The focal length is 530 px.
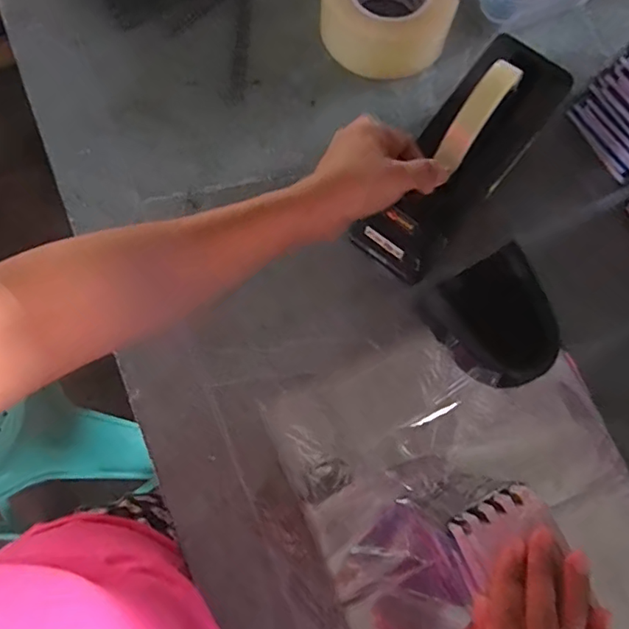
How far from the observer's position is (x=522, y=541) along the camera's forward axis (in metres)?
0.29

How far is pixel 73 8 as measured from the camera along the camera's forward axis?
546 millimetres

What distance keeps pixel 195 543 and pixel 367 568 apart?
0.450 feet

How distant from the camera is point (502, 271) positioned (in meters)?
0.45

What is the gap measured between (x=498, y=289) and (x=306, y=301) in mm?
165

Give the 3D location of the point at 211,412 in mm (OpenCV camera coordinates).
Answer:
(-86, 81, 440)

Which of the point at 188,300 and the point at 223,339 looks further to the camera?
the point at 223,339

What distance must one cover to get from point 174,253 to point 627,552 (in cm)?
41.7

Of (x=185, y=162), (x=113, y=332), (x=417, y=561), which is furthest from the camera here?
(x=185, y=162)

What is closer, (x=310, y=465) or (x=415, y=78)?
(x=310, y=465)

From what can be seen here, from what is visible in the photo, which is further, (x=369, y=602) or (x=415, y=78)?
(x=415, y=78)

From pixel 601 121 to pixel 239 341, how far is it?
40.8cm

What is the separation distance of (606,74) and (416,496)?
41.1cm

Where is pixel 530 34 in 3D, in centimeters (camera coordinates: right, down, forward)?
(23.3, -30.2, 56.8)

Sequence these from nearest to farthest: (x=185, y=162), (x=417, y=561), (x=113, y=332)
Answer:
(x=113, y=332) < (x=417, y=561) < (x=185, y=162)

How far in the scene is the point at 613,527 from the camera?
0.42 metres

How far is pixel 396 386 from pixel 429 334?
5.4cm

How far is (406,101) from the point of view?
1.809ft

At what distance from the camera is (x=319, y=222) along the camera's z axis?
0.34 m

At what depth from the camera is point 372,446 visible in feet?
1.43

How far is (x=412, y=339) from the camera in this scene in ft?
1.50

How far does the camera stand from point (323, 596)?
0.40 metres

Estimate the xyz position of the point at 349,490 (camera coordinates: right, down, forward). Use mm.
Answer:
(28, 142, 425)
